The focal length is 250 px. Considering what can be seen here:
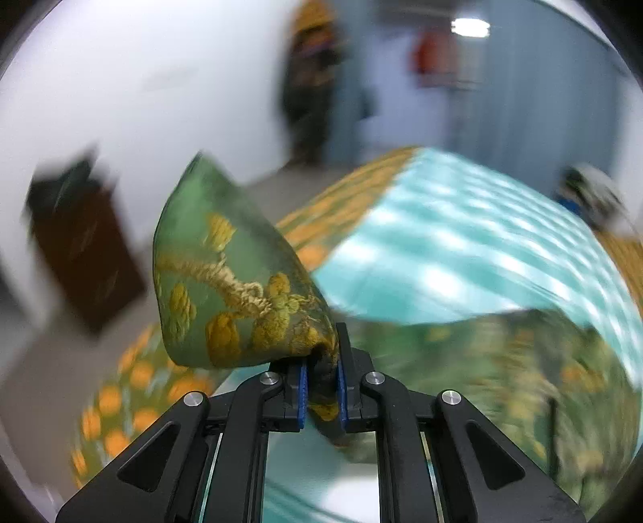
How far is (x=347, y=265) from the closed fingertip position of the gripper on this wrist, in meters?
0.302

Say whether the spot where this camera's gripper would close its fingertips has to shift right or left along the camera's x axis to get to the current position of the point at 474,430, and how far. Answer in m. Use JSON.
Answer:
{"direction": "right", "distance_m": 0.043}

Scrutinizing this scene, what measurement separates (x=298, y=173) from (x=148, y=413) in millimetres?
2336

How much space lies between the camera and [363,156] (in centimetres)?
267.8

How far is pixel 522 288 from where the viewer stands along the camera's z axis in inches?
16.17

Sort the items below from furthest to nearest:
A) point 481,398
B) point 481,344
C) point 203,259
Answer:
point 481,344 → point 481,398 → point 203,259

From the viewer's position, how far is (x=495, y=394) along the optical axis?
217 millimetres

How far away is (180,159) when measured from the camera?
130.2 centimetres

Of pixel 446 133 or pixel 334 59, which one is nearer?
pixel 334 59

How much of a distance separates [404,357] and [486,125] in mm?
2300

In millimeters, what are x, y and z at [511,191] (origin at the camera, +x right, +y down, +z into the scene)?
(1028, -408, 986)

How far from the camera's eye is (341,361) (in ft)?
0.283

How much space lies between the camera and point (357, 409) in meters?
0.063

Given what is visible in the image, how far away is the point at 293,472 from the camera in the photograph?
0.591 ft

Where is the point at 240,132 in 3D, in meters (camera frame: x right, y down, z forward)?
(-0.612, -1.046, 1.643)

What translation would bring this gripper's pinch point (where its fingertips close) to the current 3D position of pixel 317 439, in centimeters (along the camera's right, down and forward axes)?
(-0.3, 14.3, 8.0)

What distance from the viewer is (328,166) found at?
2.404 m

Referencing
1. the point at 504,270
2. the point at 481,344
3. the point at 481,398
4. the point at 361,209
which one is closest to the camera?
the point at 481,398

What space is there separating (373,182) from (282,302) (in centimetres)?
75.9

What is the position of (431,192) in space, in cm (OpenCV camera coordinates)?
(37.7, -25.4, 75.5)

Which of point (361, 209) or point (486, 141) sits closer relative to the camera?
point (361, 209)

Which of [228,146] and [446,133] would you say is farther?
[446,133]

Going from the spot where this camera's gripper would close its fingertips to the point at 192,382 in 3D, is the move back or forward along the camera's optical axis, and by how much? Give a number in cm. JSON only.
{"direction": "forward", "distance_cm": 10.8}

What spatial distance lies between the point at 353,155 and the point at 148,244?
2.053 m

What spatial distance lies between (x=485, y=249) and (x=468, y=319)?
299mm

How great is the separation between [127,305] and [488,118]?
285.9 cm

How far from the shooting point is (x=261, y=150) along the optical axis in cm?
193.5
